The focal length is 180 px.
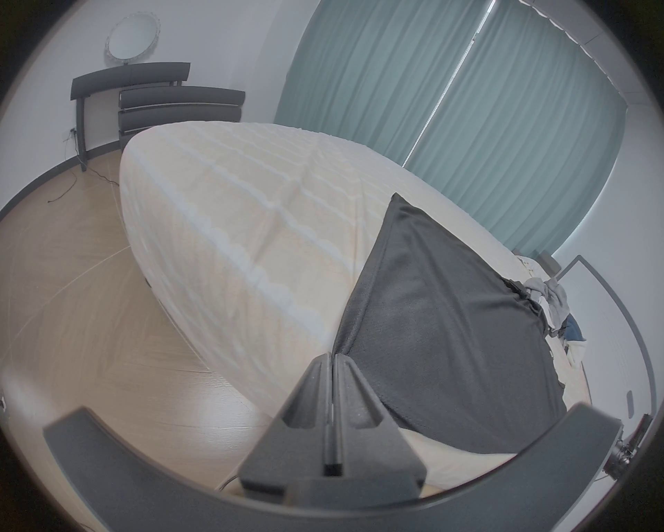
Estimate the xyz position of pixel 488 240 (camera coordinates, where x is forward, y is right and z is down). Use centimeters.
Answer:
(73.2, 79.7, -12.9)

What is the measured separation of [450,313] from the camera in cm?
18.8

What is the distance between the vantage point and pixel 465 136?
104.0cm

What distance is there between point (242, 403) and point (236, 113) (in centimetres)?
227.0

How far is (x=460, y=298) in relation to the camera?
0.215m

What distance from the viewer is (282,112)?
1699 mm

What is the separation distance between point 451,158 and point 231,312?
5.818 feet

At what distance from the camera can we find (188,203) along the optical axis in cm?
15.2

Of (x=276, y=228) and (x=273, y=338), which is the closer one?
(x=273, y=338)

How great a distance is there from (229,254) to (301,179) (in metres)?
0.186

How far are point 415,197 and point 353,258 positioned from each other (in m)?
0.493

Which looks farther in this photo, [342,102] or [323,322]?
[342,102]

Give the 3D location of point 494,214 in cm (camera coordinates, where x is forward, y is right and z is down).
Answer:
(119.6, 141.5, -45.0)

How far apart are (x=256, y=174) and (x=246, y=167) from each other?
28 millimetres

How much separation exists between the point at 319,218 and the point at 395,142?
1649 millimetres

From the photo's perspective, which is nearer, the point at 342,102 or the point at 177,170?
the point at 177,170

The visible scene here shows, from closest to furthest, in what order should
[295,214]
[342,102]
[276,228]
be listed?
1. [276,228]
2. [295,214]
3. [342,102]

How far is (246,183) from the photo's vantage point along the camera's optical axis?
0.206 m

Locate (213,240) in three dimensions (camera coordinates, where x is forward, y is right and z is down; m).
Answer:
(0.140, -0.105, -0.023)

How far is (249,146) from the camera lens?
0.306 meters

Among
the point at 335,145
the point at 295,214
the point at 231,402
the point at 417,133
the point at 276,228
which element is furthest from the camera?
the point at 417,133

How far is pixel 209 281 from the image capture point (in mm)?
138

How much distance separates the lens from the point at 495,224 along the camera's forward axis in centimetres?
123.1
